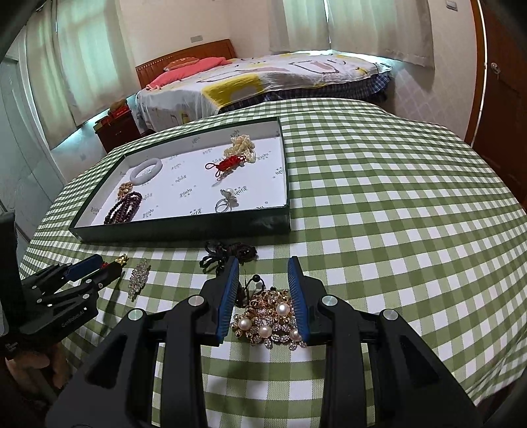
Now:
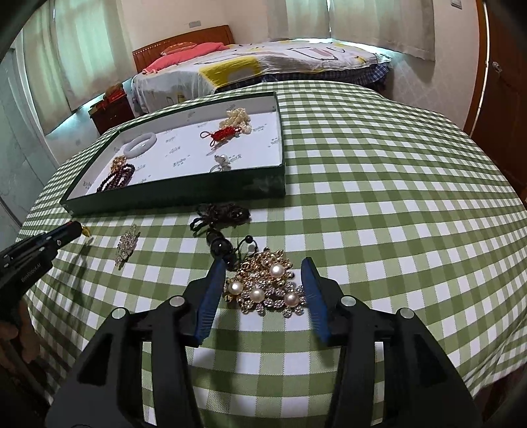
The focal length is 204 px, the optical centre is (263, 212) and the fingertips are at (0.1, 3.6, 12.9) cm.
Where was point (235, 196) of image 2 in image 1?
[242, 231]
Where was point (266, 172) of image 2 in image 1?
[272, 212]
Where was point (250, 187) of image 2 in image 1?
[256, 223]
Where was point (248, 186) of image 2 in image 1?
[254, 222]
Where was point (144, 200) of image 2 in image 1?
[153, 235]
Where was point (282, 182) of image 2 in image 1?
[287, 219]
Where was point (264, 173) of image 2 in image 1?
[270, 212]
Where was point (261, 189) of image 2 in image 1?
[266, 226]
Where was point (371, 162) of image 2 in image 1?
[374, 190]
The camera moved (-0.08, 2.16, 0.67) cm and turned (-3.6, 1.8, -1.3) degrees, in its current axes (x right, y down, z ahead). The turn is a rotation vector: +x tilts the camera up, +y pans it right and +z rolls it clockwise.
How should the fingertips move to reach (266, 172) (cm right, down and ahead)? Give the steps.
Match in image 1: (272, 212)
Lens distortion: small
With the camera's turn undone = (272, 212) rotated by (3.6, -1.8, 1.3) degrees = (266, 199)
Parallax in y = 199 - 172 = 27 px
Pixels from centre = 199 - 212 = -13 px
Depth = (focal length × move down - pixels from centre × move ahead) / parallax = (204 × 2.16 - (-13) × 0.67) / 27 = (440.64 - (-8.71)) / 27 = 449.35 / 27 = 16.6 cm
Right of the camera = (x - centre x) × depth / focal length = (266 - 263) × 16.6 / 204 = 0.2 cm
Down from the camera = (y - centre y) × depth / focal length = (172 - 212) × 16.6 / 204 = -3.3 cm
Offset = (right, down, depth) - fingertips = (0.2, -3.3, 16.6) - (0.1, 3.6, 12.9) = (0.1, -6.9, 3.7) cm
Between the fingers? no
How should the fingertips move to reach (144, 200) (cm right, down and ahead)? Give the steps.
Match in image 1: (153, 235)
Lens distortion: too large to triangulate
Depth by eye ≈ 18.8 cm
Right of the camera ≈ -12.6 cm
Down from the camera ≈ -1.2 cm
Offset = (right, down, depth) - fingertips = (-12.6, -1.2, 18.8) - (0.1, 3.6, 12.9) = (-12.7, -4.8, 5.9) cm
Between the fingers? no
